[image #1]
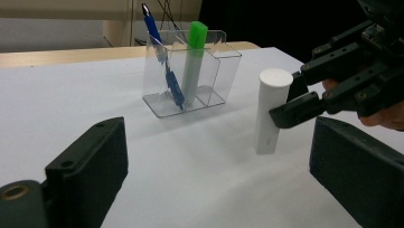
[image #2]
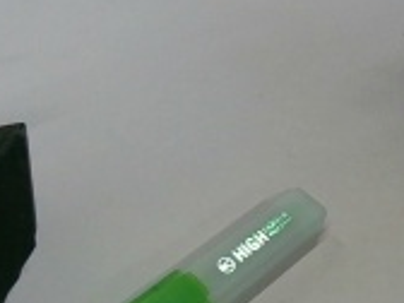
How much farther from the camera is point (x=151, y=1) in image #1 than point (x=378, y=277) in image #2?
135.5 cm
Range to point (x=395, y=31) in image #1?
about 18.0 cm
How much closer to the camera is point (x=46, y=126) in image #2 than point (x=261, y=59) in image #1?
32.2 cm
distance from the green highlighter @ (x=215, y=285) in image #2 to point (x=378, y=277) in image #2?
about 8.5 cm
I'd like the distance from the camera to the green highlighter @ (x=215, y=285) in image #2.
about 21.6 cm
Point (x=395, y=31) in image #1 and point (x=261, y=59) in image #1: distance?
about 43.1 cm
